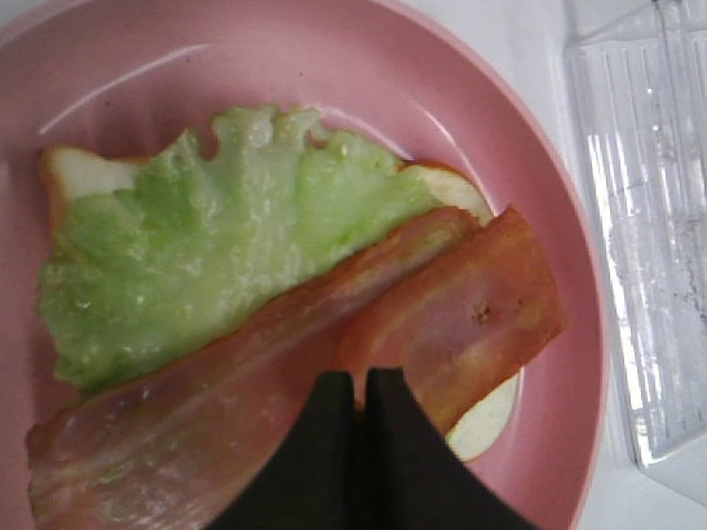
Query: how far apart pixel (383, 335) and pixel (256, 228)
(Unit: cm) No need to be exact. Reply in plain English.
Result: The estimated distance from pixel (256, 228) to pixel (383, 335) is 4 centimeters.
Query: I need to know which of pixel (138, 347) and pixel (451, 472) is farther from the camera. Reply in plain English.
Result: Between pixel (138, 347) and pixel (451, 472), the one lying at greater depth is pixel (138, 347).
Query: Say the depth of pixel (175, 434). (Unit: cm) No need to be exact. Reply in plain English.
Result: Seen from the camera, pixel (175, 434) lies at a depth of 14 centimeters.
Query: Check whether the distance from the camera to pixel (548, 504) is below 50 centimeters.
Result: yep
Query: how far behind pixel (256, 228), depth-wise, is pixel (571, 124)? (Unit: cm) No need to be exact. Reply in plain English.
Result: Along the optical axis, pixel (571, 124) is offset behind pixel (256, 228) by 9 centimeters.
